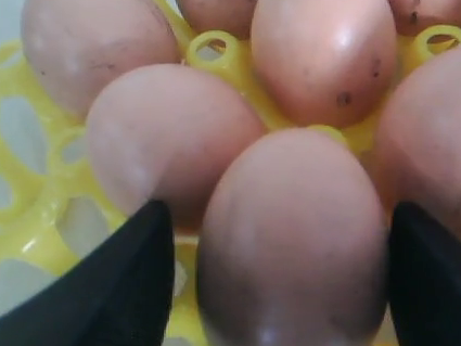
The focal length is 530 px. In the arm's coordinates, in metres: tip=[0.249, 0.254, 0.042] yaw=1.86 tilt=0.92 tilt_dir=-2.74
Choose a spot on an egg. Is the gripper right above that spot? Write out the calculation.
Egg: at (294, 280)
Where the gripper would land: (283, 241)
Error right in the image ~ 0.004 m
Error up in the image ~ -0.014 m
Image right, in the arm's axes = (cos(yaw), sin(yaw)) = (cos(1.86), sin(1.86)) = (-0.285, 0.958)
Image up, in the arm's axes = (-sin(yaw), cos(yaw)) = (-0.958, -0.285)
Move = error right * image right + error up * image up = 0.004 * (-0.285, 0.958) + (-0.014) * (-0.958, -0.285) = (0.012, 0.008) m
Goal = tip + move = (0.249, 0.254) + (0.012, 0.008) = (0.261, 0.262) m
Distance to move = sqrt(0.012**2 + 0.008**2) = 0.014 m
Lined up (within 0.02 m)? 0.014 < 0.02, so yes
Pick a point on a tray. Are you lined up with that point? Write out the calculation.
Tray: at (5, 133)
Where the gripper would land: (283, 241)
Error right in the image ~ -0.114 m
Error up in the image ~ 0.060 m
Image right, in the arm's axes = (cos(yaw), sin(yaw)) = (cos(1.86), sin(1.86)) = (-0.285, 0.958)
Image up, in the arm's axes = (-sin(yaw), cos(yaw)) = (-0.958, -0.285)
Move = error right * image right + error up * image up = -0.114 * (-0.285, 0.958) + 0.060 * (-0.958, -0.285) = (-0.025, -0.126) m
Goal = tip + move = (0.249, 0.254) + (-0.025, -0.126) = (0.224, 0.128) m
Distance to move = sqrt((-0.025)**2 + (-0.126)**2) = 0.128 m
Lined up (within 0.02 m)? 0.128 >= 0.02, so no
